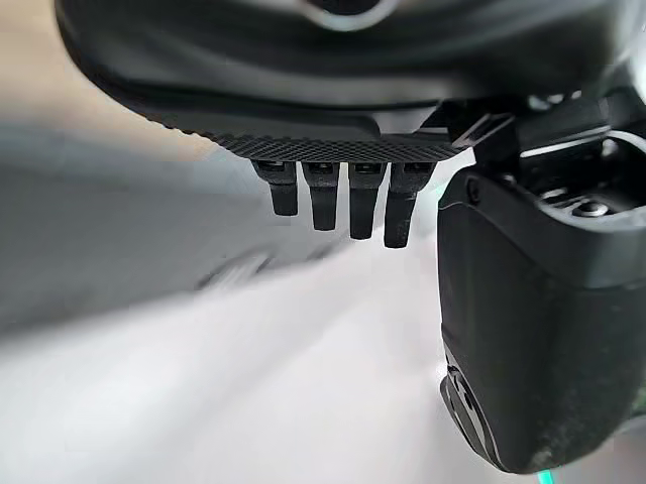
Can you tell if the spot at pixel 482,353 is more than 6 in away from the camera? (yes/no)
No
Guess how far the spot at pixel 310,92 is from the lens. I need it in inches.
That's 2.0 in.
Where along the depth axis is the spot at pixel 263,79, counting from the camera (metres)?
Its depth is about 0.048 m.
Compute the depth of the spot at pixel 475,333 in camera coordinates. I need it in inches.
Around 2.8 in.
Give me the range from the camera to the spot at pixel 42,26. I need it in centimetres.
Somewhere near 15.9 cm.
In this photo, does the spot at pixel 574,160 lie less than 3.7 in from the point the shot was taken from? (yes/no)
Yes
